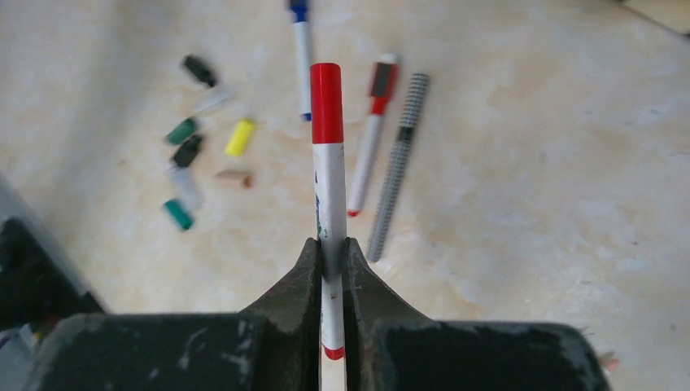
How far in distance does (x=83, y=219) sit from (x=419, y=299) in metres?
0.36

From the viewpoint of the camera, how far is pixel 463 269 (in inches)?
9.00

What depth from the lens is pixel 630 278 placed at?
0.19 m

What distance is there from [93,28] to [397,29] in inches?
12.60

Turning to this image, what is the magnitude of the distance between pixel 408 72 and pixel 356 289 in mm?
184

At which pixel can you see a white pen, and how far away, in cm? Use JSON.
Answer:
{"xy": [329, 195], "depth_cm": 13.7}

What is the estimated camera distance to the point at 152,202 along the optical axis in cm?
33.5

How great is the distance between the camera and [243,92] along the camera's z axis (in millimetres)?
287

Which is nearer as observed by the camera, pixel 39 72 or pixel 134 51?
pixel 134 51

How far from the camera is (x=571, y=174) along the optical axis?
20.2cm

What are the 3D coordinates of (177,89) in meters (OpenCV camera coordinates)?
(-0.151, -0.098, 0.314)

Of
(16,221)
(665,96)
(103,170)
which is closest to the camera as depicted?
(665,96)

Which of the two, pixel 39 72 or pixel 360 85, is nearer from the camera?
pixel 360 85

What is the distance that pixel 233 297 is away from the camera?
0.995 feet

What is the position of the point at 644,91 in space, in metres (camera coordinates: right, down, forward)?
(0.161, -0.057, 0.187)

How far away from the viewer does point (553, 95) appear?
0.20m

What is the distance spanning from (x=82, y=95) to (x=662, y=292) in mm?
509

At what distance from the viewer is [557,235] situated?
20.6 centimetres
